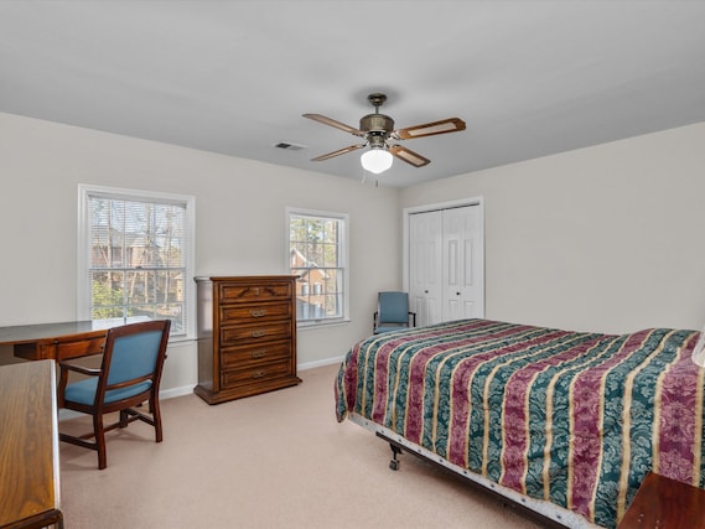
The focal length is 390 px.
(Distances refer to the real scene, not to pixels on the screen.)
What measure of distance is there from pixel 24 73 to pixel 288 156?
2.28m

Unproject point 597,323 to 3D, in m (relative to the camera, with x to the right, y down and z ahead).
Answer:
(2.50, 0.61, 3.87)

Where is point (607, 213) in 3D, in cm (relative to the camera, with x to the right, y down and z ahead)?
(255, -51, 379)

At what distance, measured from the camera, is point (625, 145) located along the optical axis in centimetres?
364

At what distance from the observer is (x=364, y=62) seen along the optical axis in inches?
92.4

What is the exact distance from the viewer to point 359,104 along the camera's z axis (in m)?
2.93

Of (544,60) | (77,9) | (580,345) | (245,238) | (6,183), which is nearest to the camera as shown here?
(77,9)

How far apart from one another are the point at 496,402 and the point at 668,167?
298 cm

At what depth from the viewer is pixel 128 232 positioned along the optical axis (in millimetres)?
3900

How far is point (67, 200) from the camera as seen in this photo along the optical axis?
3530mm

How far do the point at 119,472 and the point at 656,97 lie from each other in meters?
4.51

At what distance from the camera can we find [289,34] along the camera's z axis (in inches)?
82.3

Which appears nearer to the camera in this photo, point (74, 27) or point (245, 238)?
point (74, 27)

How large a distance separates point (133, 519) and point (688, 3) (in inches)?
149

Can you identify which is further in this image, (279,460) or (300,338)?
(300,338)

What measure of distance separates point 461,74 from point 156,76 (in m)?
1.98

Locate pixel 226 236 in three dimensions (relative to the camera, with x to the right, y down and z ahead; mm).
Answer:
(-1409, -320, 4421)

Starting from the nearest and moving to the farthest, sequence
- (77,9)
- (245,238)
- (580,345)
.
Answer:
(77,9) < (580,345) < (245,238)

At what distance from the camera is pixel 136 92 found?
2.83 metres

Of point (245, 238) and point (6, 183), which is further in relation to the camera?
point (245, 238)

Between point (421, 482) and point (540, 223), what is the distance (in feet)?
10.3

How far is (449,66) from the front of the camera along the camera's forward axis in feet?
7.83

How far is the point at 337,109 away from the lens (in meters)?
3.03
